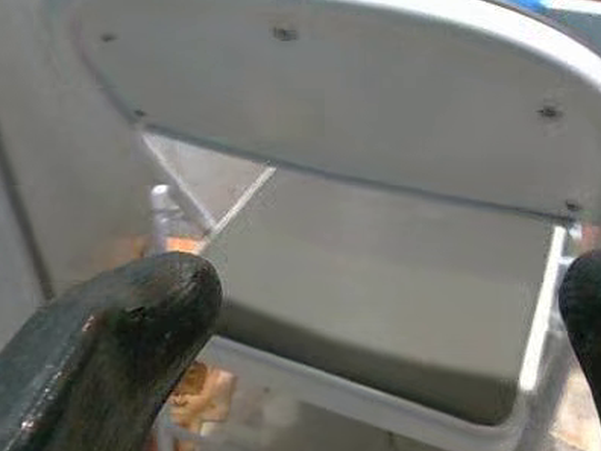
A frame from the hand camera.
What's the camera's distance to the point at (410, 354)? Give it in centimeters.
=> 56.9cm
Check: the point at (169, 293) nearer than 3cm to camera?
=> No
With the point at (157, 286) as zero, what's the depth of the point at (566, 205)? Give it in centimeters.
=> 28.5cm
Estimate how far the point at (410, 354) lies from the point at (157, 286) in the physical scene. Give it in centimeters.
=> 51.3cm
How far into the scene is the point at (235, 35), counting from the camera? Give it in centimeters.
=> 34.2cm
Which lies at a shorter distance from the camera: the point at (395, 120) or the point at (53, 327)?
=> The point at (53, 327)
